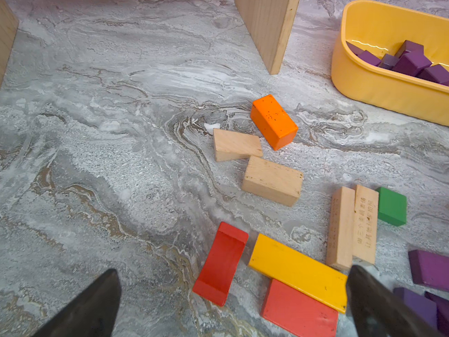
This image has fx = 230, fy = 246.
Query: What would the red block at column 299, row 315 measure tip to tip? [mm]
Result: 62
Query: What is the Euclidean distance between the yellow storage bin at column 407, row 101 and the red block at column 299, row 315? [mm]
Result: 286
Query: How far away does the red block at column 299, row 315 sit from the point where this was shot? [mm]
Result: 195
